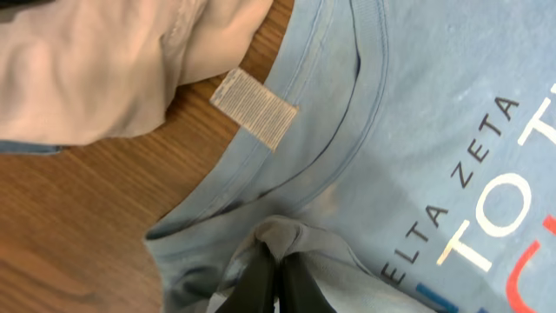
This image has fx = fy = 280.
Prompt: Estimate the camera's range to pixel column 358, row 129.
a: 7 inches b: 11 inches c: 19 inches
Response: a: 7 inches

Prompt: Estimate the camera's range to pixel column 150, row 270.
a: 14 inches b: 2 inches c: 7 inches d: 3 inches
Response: c: 7 inches

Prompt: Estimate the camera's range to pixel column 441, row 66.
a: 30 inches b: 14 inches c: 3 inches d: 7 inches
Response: d: 7 inches

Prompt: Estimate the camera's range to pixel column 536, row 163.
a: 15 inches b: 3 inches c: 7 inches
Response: c: 7 inches

